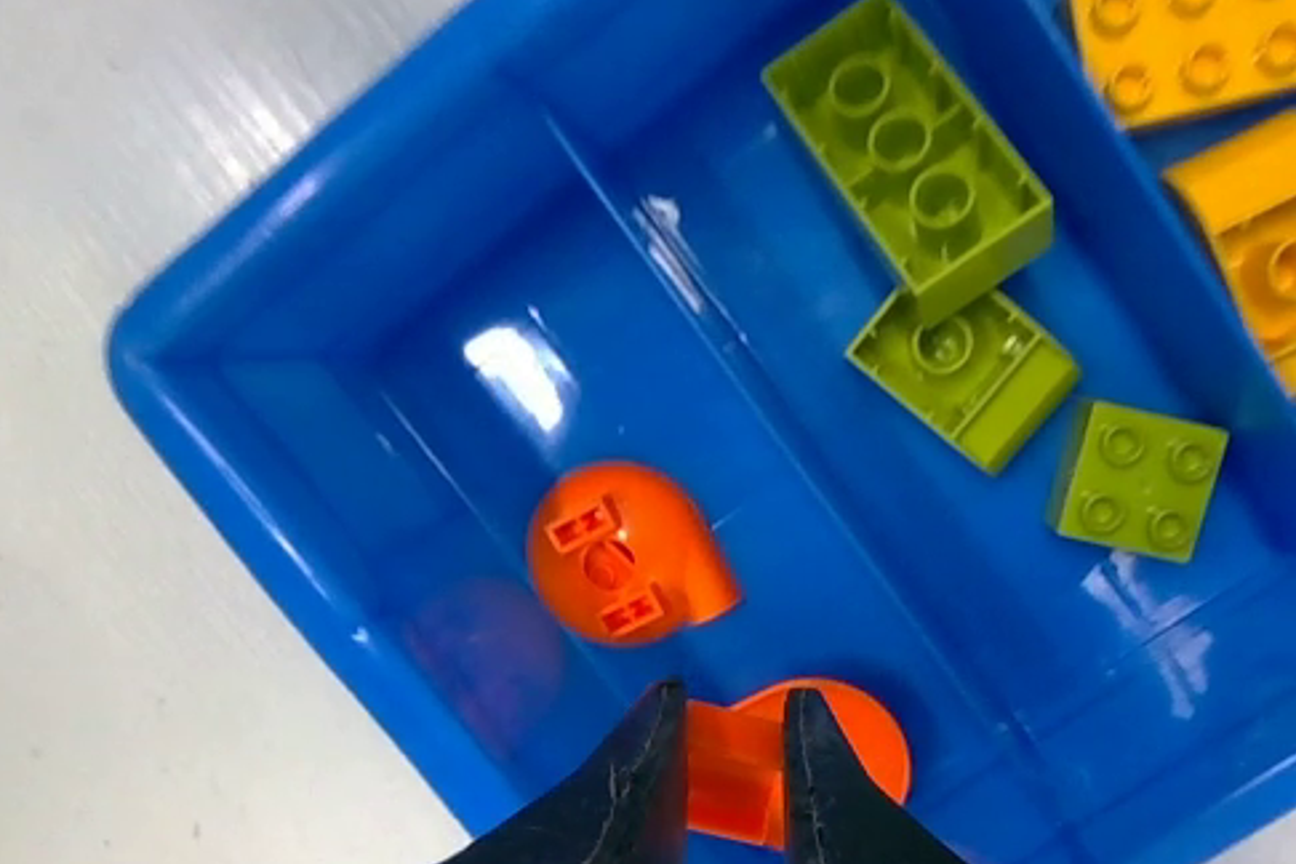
[request] How wide is the orange lego at [625, 558], so I know how far to open the claw (meters)?
[reply] 0.046 metres
[request] How wide is the small lime green plastic brick at [897, 132], so I know how far to open the claw (meters)?
[reply] 0.032 metres
[request] What is the length of the small lime green plastic brick at [897, 132] at its widest or tallest, whichever is longer (meters)?
[reply] 0.066 metres
[request] Please compute the straight-line distance between the yellow lego at [1276, 204] and the bright blue four-compartment plastic tray at [566, 249]. Report lengths in meters.
[reply] 0.162 metres
